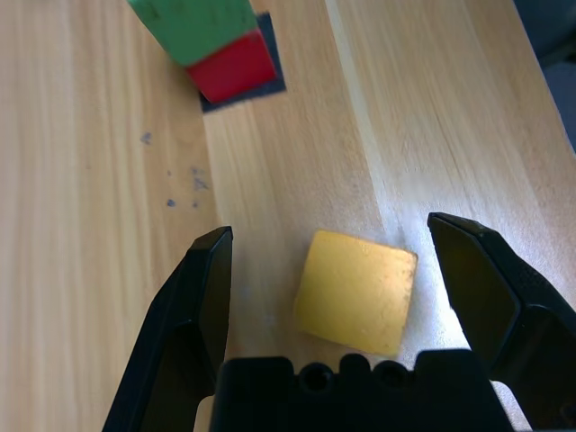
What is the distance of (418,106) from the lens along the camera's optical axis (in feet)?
0.604

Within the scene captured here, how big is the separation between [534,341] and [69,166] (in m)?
0.238

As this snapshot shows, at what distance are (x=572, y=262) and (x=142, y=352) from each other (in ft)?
0.583

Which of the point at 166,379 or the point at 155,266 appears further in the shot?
the point at 155,266

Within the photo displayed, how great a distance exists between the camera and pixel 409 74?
18.8cm

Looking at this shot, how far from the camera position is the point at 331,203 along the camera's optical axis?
182 mm

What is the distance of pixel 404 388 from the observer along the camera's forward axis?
58 millimetres

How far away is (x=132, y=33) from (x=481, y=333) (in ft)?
0.821

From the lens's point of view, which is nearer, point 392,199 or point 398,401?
point 398,401

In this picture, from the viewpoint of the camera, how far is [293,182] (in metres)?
0.188

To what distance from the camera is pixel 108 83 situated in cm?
22.2

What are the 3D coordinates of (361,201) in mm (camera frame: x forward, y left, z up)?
(179, -37, 9)

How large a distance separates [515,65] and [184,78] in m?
0.182

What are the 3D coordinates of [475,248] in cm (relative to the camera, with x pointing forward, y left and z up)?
(9.4, -5.0, -0.8)

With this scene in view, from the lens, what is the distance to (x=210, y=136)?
203 mm

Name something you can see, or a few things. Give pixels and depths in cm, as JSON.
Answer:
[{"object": "matte yellow cube", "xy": [355, 291], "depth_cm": 13.1}]

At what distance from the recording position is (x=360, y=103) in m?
0.190
